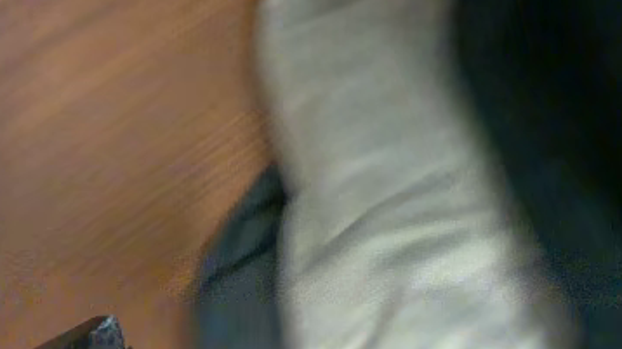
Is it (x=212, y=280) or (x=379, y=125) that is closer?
(x=379, y=125)

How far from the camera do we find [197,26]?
0.372 meters

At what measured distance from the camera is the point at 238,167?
0.335 m

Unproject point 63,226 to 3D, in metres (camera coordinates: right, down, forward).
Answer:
(-0.136, 0.028, 0.337)

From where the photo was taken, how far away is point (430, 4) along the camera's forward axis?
280 mm

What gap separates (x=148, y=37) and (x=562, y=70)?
10.26 inches

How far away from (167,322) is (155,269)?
1.14 inches

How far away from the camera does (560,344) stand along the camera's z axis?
20.8 centimetres

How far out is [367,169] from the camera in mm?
244

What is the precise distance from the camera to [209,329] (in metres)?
0.283

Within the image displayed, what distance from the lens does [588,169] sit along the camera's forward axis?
210 mm

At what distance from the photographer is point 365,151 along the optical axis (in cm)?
24.8

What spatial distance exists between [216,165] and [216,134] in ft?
0.065

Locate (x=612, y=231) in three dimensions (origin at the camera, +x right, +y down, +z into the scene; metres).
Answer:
(0.114, 0.022, 0.202)

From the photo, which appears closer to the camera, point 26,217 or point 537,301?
point 537,301

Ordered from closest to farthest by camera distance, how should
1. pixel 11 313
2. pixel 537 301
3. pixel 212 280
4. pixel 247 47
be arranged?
1. pixel 537 301
2. pixel 212 280
3. pixel 11 313
4. pixel 247 47

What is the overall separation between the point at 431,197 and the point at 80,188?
0.214 m

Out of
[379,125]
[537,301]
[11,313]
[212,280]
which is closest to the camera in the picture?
[537,301]

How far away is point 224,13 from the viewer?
373 millimetres

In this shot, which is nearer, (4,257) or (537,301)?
(537,301)

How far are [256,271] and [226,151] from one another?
83mm

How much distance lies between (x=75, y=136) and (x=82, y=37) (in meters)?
0.070

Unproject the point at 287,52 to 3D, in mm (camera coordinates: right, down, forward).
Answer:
(-13, -70, 325)
